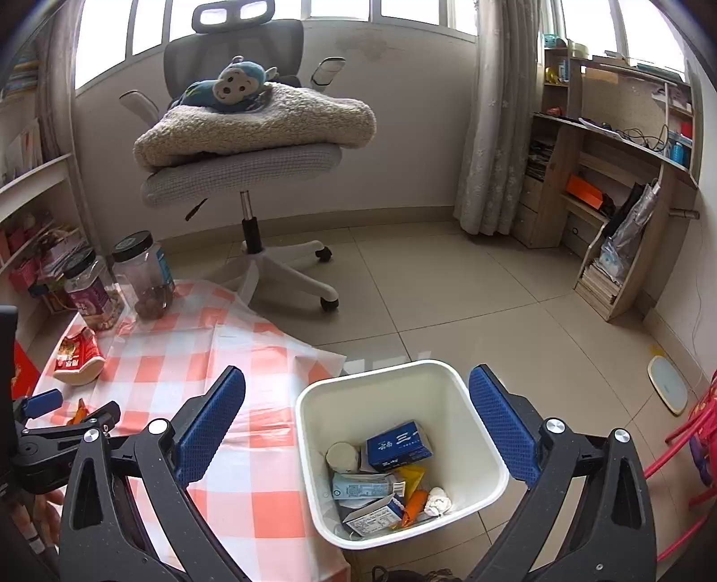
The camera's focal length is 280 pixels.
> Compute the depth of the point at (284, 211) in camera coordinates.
50.9 inches
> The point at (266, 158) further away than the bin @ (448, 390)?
Yes
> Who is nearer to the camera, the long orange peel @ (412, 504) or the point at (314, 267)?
The long orange peel @ (412, 504)
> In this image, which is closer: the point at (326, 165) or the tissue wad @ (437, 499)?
The tissue wad @ (437, 499)
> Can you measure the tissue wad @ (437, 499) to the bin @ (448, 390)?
7.9 inches
